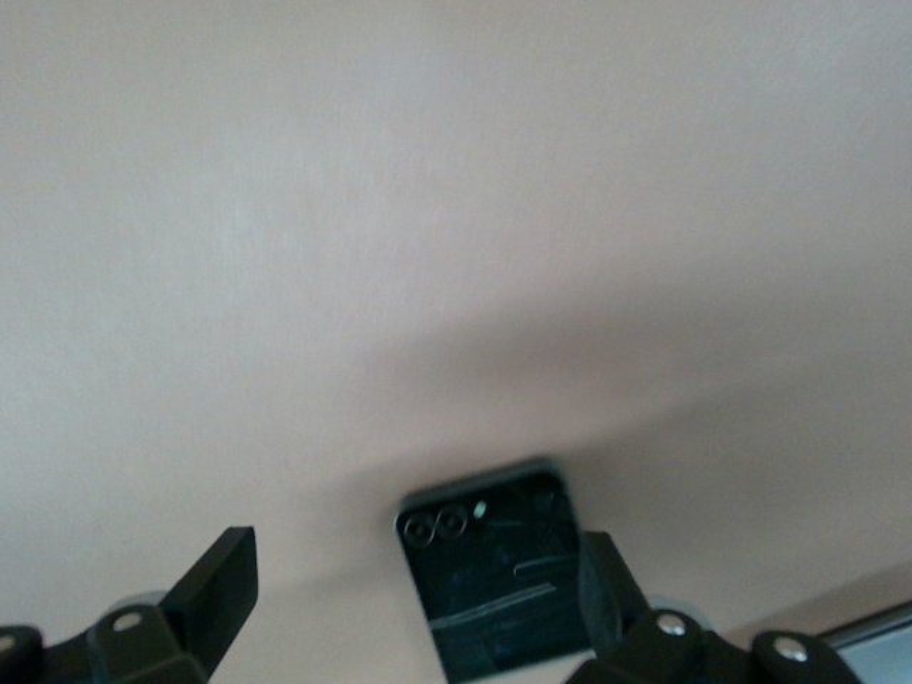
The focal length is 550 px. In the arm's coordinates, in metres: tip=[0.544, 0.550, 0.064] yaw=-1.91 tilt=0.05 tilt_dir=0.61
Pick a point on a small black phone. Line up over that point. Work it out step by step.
Small black phone: pixel (489, 540)
Where the gripper would land: (440, 471)
Offset right in the image ≈ 0.021 m
Offset up in the image ≈ -0.023 m
Image right, in the arm's axes = (cos(yaw), sin(yaw)) = (cos(-1.91), sin(-1.91)) = (-0.333, -0.943)
Image up, in the arm's axes = (-sin(yaw), cos(yaw)) = (0.943, -0.333)
Move = offset right × image right + offset up × image up = 0.021 × (-0.333, -0.943) + (-0.023) × (0.943, -0.333) = (-0.029, -0.012) m
Goal = tip + move = (0.544, 0.550) + (-0.029, -0.012) = (0.515, 0.538) m
Distance to move = √((-0.029)² + (-0.012)²) = 0.031 m
Lined up to begin with (within 0.02 m)? 0.031 ≥ 0.02, so no
